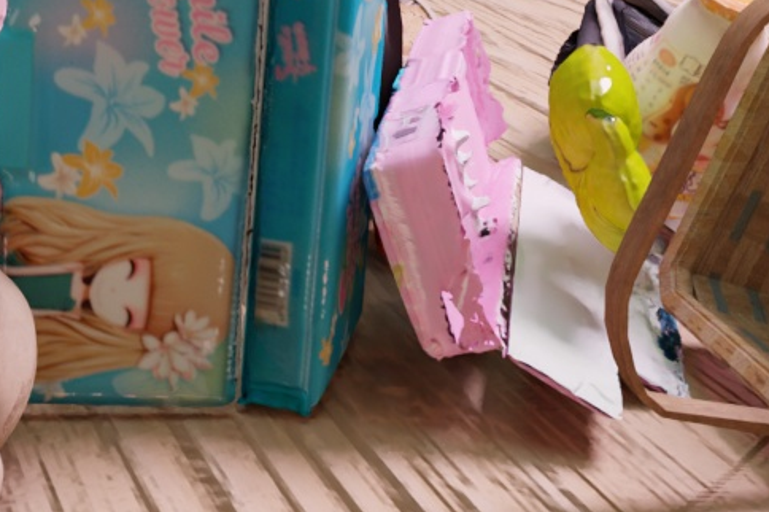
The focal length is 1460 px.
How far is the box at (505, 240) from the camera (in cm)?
60.3
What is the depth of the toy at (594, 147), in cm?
57.3
